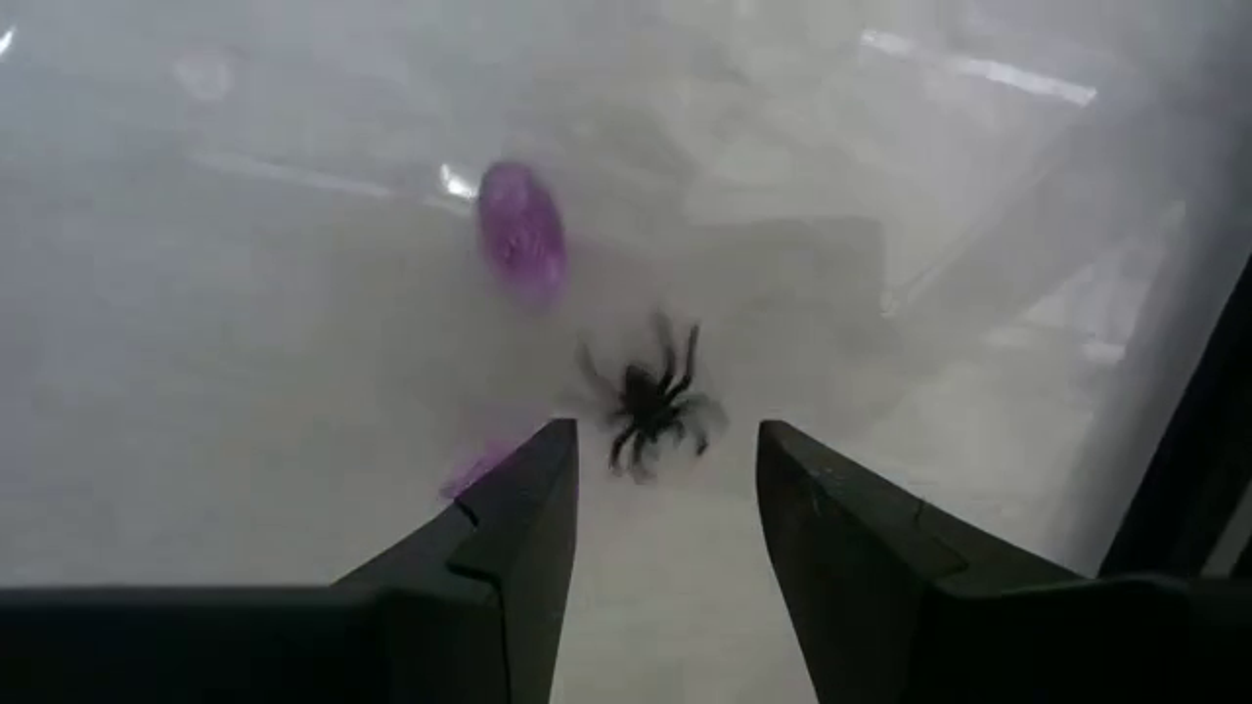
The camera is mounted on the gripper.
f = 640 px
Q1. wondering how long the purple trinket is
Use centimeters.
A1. around 2.6cm

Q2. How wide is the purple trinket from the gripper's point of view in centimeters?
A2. around 1.6cm

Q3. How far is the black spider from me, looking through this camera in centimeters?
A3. around 13.7cm

